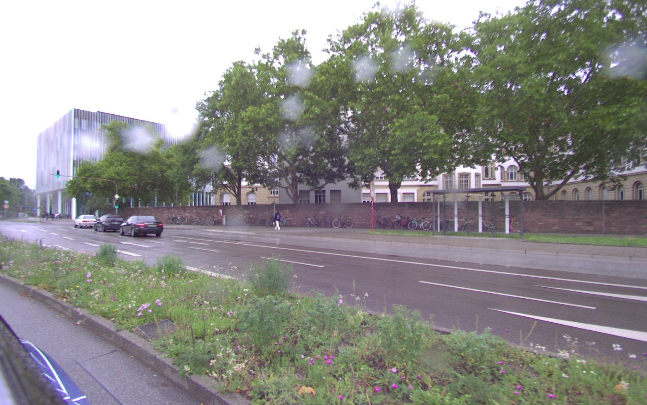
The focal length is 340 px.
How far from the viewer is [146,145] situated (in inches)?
1929

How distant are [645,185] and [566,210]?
24.9 metres

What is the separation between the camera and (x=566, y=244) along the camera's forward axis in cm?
1392

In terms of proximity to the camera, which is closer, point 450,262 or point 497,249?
point 450,262

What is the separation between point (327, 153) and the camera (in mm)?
31383

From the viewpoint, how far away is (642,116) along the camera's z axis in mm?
16873

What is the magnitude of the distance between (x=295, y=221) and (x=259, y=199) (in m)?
26.8

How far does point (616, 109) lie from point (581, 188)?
37.5 m

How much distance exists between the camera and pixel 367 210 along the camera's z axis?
1145 inches

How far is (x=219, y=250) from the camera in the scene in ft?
47.6

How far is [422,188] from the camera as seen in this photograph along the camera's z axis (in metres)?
56.3

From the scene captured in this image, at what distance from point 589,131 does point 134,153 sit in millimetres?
55168

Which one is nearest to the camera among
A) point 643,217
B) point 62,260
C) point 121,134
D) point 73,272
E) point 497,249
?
point 73,272

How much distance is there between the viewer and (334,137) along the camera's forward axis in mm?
28762

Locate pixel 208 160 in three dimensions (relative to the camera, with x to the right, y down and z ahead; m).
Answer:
(-10.86, -3.91, 33.02)

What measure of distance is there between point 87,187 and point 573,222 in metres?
54.6

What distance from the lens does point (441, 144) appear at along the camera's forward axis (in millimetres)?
19401

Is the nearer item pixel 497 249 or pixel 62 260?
pixel 62 260

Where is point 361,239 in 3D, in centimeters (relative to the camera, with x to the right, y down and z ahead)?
(243, 206, 1887)

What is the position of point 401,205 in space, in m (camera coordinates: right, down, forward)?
(6.84, 0.36, 27.82)

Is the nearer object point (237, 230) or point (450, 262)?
point (450, 262)

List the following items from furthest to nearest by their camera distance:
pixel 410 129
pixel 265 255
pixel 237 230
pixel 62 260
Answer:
pixel 237 230
pixel 410 129
pixel 265 255
pixel 62 260

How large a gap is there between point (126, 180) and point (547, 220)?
49.2 m
